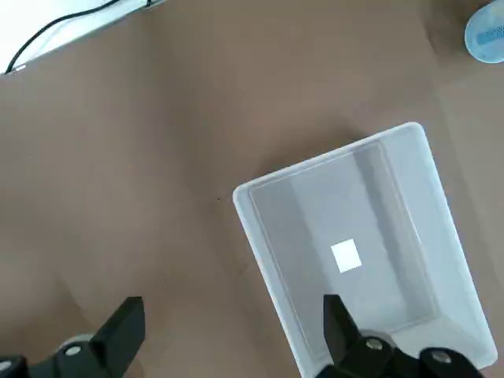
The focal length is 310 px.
Along where the gripper points, the separation between its tips and the small white label seen at <346, 256> is 30.8 cm.
